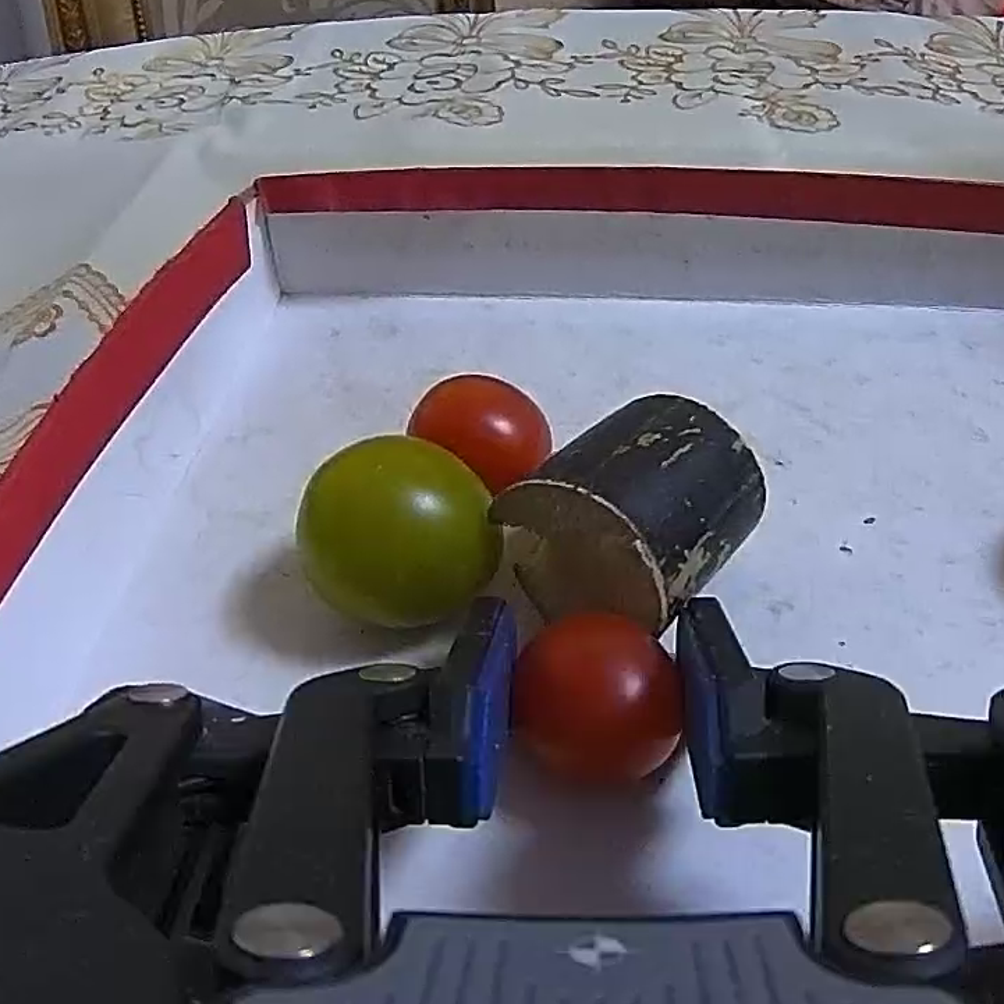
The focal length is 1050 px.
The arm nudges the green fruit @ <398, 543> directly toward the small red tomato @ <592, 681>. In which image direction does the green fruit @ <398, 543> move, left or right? right
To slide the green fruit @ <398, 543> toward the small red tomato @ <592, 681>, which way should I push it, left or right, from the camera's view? right
